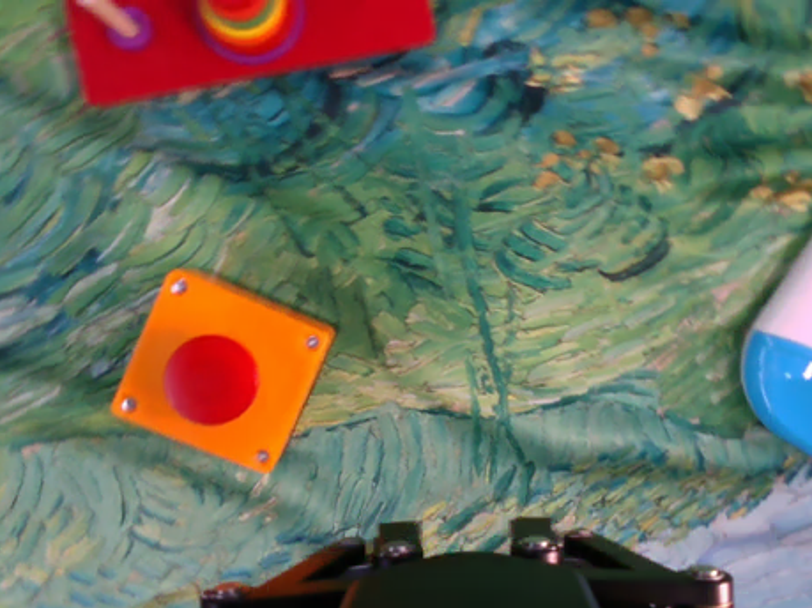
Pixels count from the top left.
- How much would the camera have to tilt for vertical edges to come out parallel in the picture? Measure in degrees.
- 86°
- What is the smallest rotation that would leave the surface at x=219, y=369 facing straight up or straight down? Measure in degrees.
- 4°
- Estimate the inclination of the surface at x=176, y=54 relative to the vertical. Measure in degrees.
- 87°
